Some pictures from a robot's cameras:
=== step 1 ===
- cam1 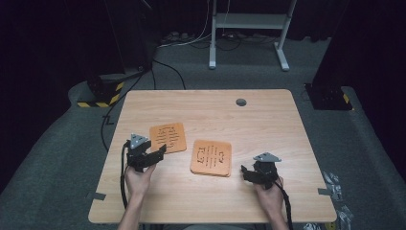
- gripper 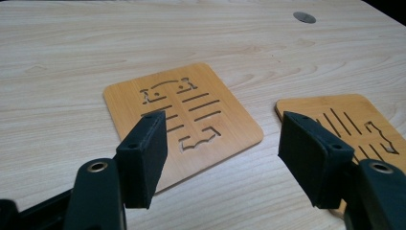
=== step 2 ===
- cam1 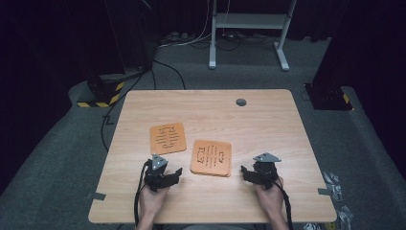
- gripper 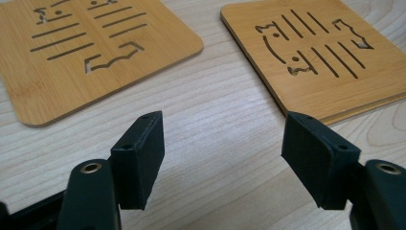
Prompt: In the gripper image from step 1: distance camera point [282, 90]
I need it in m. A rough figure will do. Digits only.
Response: 0.28

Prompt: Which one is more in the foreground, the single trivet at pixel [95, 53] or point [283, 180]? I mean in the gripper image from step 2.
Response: point [283, 180]

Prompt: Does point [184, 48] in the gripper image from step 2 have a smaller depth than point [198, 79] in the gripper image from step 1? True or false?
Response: true

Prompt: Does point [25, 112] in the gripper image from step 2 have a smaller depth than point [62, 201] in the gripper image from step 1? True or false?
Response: false

